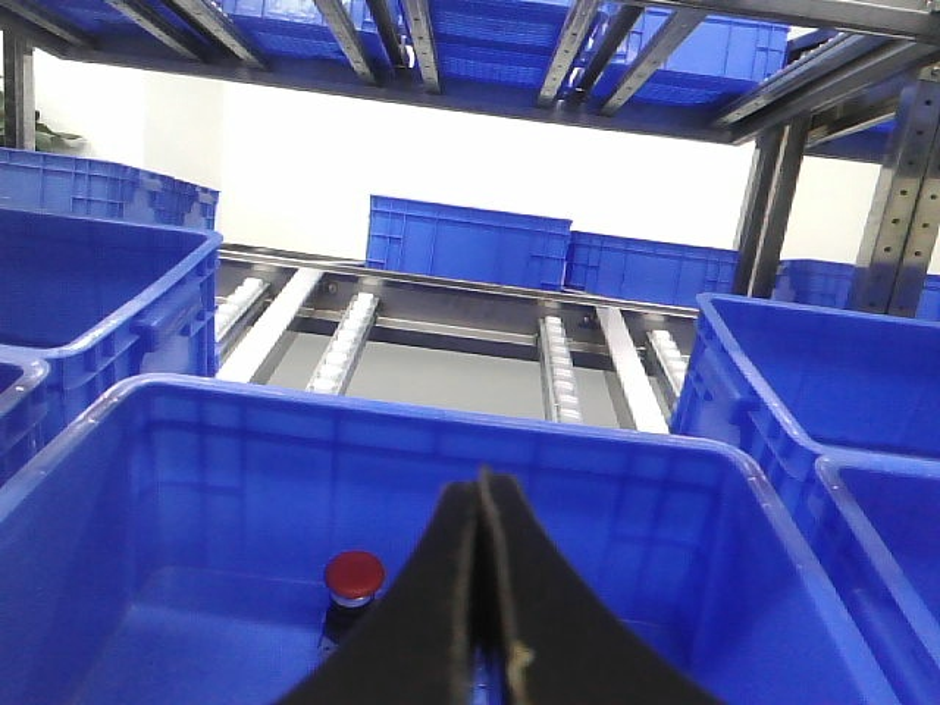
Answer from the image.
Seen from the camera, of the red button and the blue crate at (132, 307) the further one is the blue crate.
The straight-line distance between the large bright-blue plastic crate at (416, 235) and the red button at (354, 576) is 1.119 metres.
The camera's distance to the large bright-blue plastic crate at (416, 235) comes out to 1.523 metres.
